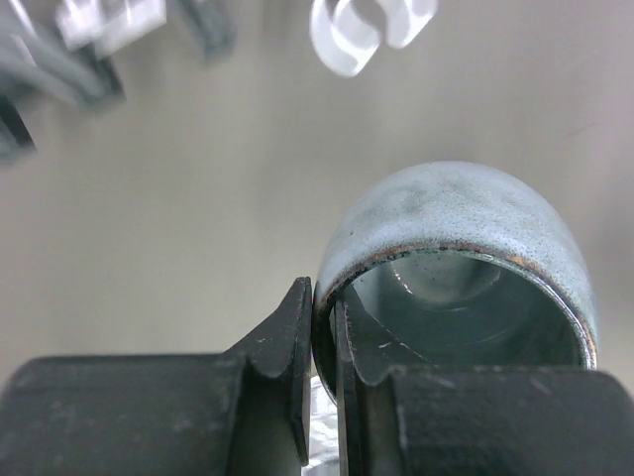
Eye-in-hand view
Estimate the camera's range to the spot at (x=617, y=288). Tell me briefly.
Answer:
Roughly 0.29 m from the viewpoint.
Can you tell me which is farther away, the spot at (x=260, y=53) or the spot at (x=217, y=47)? Answer in a sentence.
Answer:
I'd go with the spot at (x=260, y=53).
If you stretched a string from the spot at (x=448, y=326) straight to the spot at (x=461, y=34), how long would it be? Tell me briefly.
Answer:
approx 0.19 m
ok so the spot at (x=448, y=326) and the spot at (x=461, y=34), which one is further away from the camera in this shot
Tell me briefly.
Answer:
Probably the spot at (x=461, y=34).
What is the distance between the camera and the spot at (x=584, y=186)? Tell me briefly.
Answer:
Roughly 0.27 m from the viewpoint.
How far away from the viewer does the spot at (x=167, y=351) sit? Tell me briefly.
Answer:
Approximately 0.29 m.
How far apart, point to point, are the spot at (x=260, y=53) and the spot at (x=167, y=351)? Answer in a sentence.
Answer:
It comes to 0.22 m.
